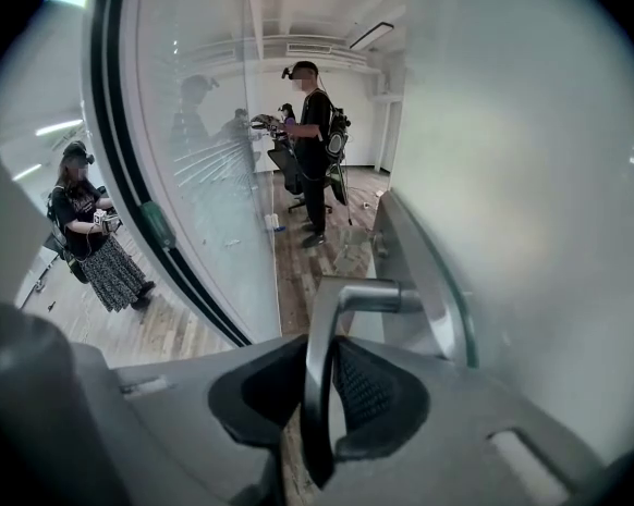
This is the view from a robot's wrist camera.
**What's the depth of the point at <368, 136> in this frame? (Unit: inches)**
154.6 in.

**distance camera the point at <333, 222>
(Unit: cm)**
218.0 cm.

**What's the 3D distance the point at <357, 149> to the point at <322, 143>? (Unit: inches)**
150.6 in.

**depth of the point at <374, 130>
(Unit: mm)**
3821 mm.

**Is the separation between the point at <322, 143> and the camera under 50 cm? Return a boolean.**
False

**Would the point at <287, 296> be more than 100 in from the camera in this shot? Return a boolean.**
False

